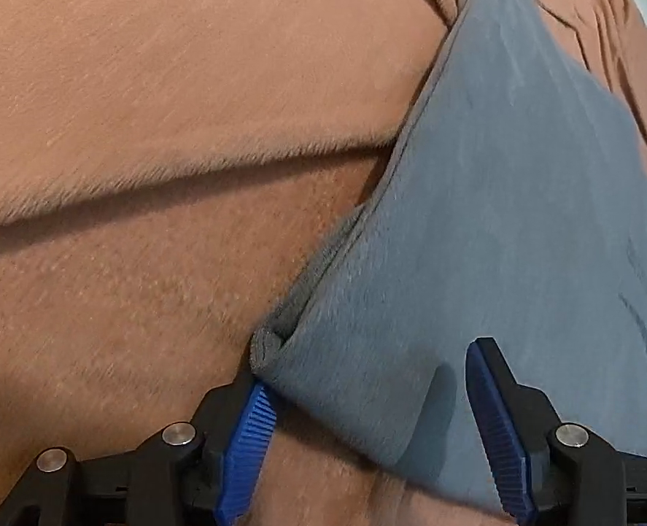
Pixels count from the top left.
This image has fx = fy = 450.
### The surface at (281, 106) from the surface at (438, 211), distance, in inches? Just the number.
2.4

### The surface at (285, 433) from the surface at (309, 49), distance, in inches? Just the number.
4.7

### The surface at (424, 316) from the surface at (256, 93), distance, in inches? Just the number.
3.3

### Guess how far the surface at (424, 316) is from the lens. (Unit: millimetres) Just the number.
134

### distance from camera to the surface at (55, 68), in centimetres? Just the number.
9.1

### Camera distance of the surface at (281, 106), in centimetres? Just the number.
12.9

